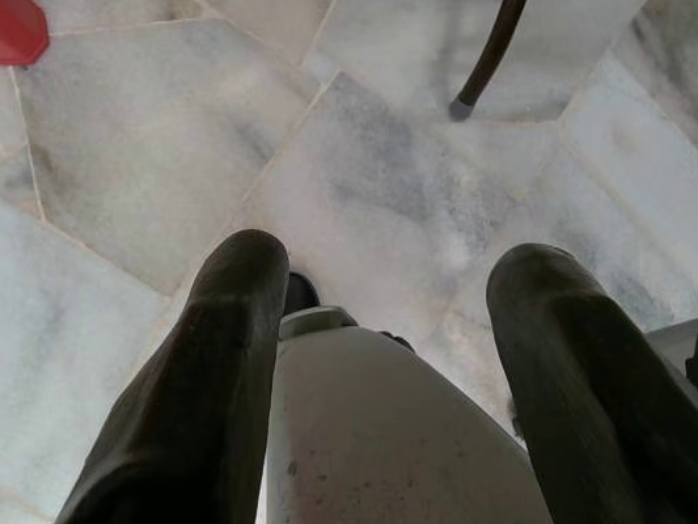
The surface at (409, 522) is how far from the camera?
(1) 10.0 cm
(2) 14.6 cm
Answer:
(1) 10.0 cm
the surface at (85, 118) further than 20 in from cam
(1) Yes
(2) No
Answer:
(1) Yes
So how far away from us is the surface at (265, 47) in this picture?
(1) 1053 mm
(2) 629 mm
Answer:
(2) 629 mm
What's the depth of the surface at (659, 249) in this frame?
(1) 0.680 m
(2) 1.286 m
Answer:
(1) 0.680 m
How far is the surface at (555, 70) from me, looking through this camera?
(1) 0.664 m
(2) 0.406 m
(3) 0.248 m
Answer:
(1) 0.664 m
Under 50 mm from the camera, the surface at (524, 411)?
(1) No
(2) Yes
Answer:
(1) No
